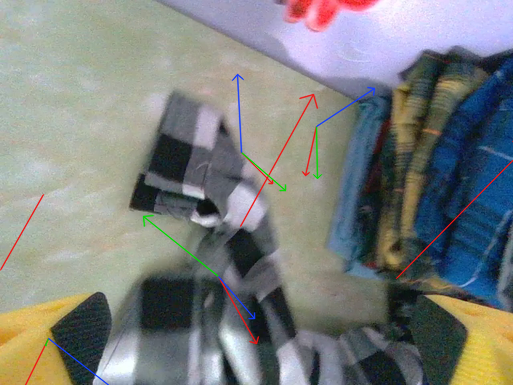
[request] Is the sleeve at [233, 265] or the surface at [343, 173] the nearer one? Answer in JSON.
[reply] {"value": "sleeve at [233, 265]"}
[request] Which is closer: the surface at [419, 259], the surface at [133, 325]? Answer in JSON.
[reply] {"value": "surface at [133, 325]"}
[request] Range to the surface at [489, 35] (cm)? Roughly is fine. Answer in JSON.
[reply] {"value_cm": 26}
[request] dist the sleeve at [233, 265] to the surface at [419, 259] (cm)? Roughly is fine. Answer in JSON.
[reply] {"value_cm": 16}
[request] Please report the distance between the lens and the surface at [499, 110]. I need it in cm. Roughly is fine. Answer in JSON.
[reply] {"value_cm": 26}
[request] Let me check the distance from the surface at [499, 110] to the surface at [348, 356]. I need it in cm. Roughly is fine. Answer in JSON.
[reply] {"value_cm": 25}
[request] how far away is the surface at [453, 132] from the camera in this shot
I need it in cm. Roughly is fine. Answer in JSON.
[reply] {"value_cm": 27}
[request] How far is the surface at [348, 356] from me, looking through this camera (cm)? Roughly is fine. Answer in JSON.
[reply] {"value_cm": 28}
